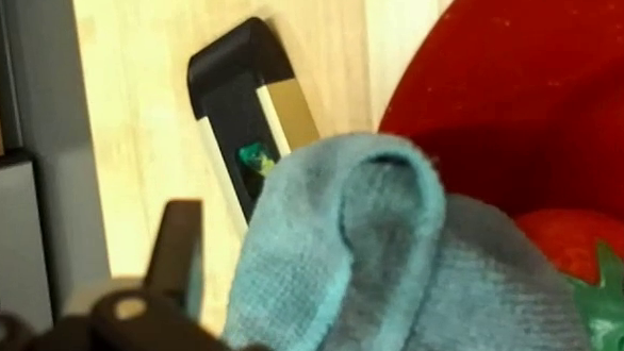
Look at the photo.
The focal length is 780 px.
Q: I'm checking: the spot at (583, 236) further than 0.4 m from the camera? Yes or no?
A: No.
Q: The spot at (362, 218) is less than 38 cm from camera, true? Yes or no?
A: Yes.
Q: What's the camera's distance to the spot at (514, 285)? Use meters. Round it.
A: Along the camera's viewing axis, the spot at (514, 285) is 0.16 m out.
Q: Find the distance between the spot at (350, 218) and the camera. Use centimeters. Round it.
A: The distance between the lens and the spot at (350, 218) is 16 cm.
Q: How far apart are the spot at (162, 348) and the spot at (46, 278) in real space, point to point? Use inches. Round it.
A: From the spot at (162, 348) to the spot at (46, 278) it is 102 in.
